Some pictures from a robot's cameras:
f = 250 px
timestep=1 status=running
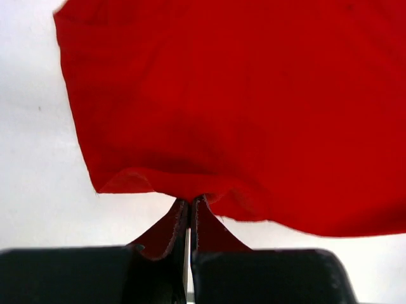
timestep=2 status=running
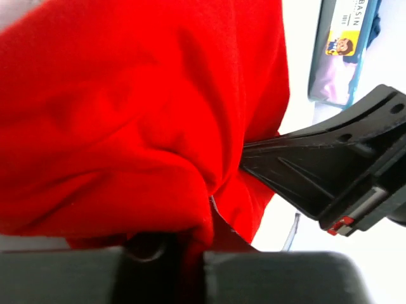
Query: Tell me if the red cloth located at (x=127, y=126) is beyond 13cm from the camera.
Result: No
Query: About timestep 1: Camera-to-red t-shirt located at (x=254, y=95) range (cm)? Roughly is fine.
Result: Approximately 25cm
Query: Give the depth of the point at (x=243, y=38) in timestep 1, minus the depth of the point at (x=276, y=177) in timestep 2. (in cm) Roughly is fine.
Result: 4cm
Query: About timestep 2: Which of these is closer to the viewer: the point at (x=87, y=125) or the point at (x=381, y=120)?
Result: The point at (x=87, y=125)
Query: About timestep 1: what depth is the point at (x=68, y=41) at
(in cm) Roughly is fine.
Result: Approximately 20cm
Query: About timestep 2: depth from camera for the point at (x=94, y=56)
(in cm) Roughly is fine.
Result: Approximately 9cm
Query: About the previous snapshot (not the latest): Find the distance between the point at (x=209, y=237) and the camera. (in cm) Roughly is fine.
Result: Approximately 8cm
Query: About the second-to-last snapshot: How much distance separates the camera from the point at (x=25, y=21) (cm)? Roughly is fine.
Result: Approximately 20cm
